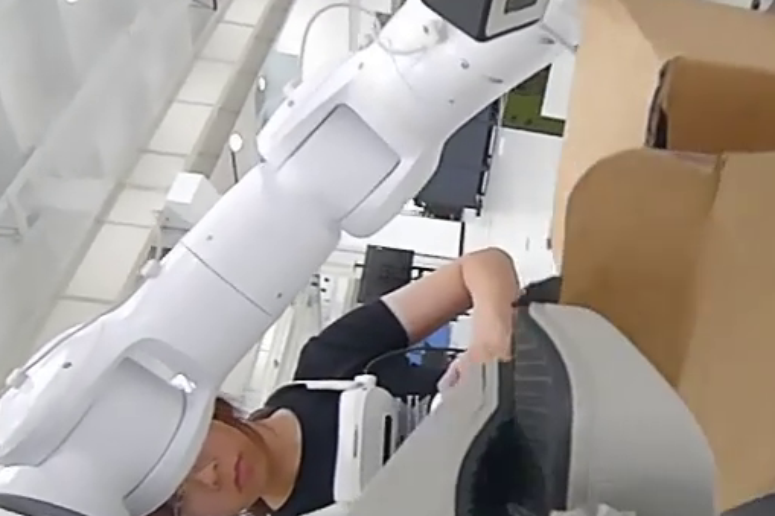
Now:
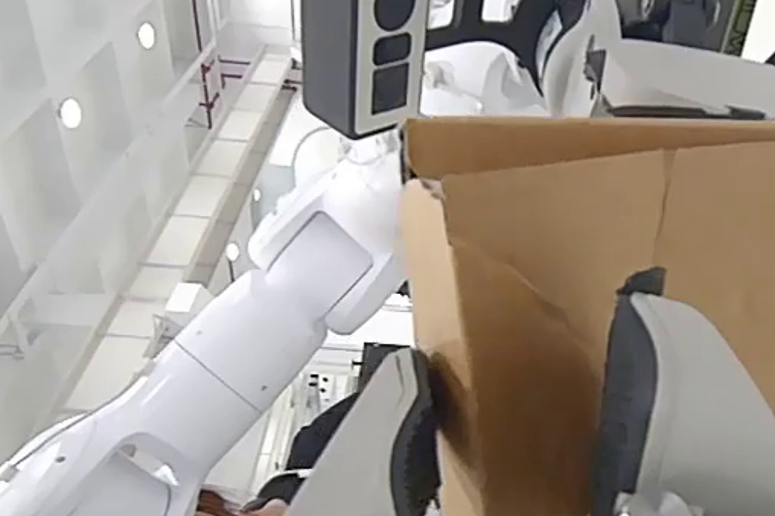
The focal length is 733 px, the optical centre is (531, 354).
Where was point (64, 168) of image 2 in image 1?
[64, 44]
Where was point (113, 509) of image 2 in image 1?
[125, 414]
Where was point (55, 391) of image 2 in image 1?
[54, 277]
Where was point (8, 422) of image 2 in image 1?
[9, 304]
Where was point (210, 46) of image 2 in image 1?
out of view
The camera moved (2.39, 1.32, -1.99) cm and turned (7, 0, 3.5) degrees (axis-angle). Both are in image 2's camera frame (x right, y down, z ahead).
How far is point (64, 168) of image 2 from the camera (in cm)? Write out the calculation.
In image 1: (64, 44)
Lens distortion: too large to triangulate
Depth: about 502.4 cm
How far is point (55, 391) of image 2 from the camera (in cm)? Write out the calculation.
In image 1: (54, 277)
Lens distortion: small
Without the rotation = (54, 277) rotated by (-7, 0, -3.5) degrees = (54, 396)
Disparity in y = 396 - 391 = 5 px, too small to triangulate
Depth: about 489.0 cm
